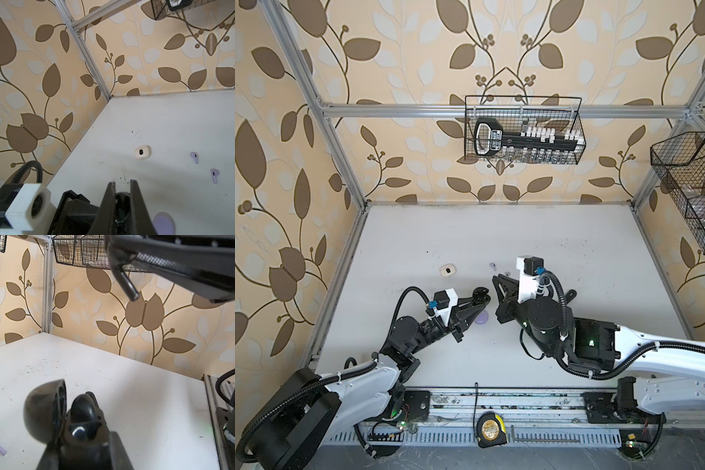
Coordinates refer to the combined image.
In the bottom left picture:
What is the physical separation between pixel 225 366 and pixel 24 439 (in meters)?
0.674

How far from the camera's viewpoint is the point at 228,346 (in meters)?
0.700

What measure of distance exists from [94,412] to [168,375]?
0.612 m

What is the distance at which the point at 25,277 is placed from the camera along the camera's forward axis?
70.9cm

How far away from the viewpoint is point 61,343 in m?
0.763

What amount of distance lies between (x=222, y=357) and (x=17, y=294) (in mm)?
804

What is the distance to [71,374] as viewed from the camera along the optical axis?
559mm

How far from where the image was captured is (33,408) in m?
0.079

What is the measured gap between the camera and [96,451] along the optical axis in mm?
73

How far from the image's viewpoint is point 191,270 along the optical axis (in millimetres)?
106

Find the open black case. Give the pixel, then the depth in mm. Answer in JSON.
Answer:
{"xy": [44, 410], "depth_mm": 79}

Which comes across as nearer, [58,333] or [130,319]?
[130,319]

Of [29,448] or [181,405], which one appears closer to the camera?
[29,448]

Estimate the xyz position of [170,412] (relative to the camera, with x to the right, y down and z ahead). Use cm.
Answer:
(12.5, 13.5, 49.5)

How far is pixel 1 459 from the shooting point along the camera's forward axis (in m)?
0.285

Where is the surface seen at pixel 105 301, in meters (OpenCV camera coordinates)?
(-0.054, -0.207, 0.789)

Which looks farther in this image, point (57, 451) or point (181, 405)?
point (181, 405)

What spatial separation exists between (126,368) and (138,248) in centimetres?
58.1
